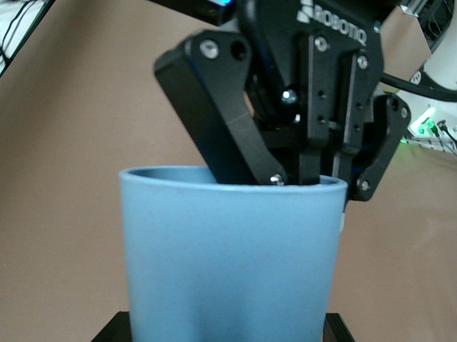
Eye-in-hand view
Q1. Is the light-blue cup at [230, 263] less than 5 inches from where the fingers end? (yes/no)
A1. Yes.

